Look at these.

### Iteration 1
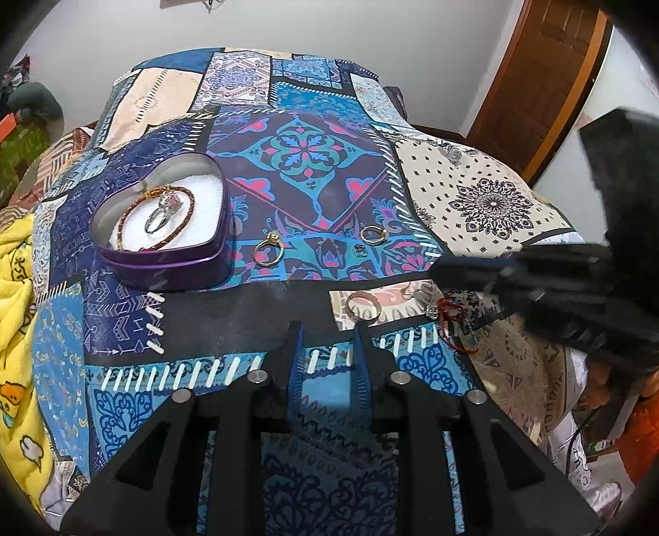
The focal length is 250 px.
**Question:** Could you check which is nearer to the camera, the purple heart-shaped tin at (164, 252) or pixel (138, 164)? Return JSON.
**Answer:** {"answer": "purple heart-shaped tin at (164, 252)"}

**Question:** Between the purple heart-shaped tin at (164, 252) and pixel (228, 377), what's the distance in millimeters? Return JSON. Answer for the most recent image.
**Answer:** {"answer_mm": 68}

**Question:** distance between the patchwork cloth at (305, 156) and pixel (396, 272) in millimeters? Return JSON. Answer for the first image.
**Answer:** {"answer_mm": 131}


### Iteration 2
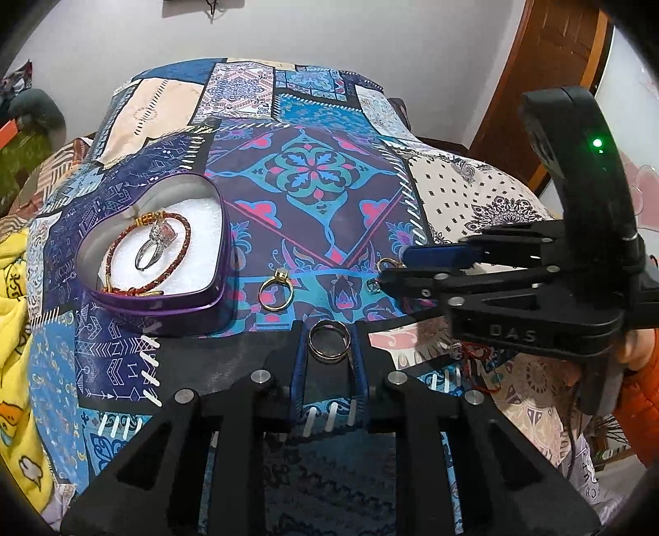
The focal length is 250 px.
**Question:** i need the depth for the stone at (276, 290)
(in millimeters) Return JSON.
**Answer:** {"answer_mm": 139}

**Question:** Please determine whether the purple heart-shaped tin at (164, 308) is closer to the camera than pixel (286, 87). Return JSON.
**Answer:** {"answer": true}

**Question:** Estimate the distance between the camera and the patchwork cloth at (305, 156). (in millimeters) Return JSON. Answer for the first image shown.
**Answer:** {"answer_mm": 217}

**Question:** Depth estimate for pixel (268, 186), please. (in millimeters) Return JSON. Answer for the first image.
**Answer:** {"answer_mm": 192}

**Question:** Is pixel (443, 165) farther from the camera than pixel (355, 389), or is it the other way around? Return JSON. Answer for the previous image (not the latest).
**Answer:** {"answer": "pixel (443, 165)"}

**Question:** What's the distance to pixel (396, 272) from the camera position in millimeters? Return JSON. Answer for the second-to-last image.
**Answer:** {"answer_mm": 176}

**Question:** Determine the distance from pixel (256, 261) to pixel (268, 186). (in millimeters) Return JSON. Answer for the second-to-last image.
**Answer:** {"answer_mm": 74}

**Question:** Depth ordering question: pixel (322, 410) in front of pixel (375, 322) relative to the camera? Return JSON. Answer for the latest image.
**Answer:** {"answer": true}

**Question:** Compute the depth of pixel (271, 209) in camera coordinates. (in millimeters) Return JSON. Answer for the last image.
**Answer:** {"answer_mm": 178}

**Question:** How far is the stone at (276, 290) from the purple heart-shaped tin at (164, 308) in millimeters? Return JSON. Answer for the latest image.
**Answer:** {"answer_mm": 63}

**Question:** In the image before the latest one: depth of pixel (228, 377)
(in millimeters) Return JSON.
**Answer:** {"answer_mm": 104}

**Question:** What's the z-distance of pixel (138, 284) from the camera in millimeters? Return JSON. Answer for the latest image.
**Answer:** {"answer_mm": 99}

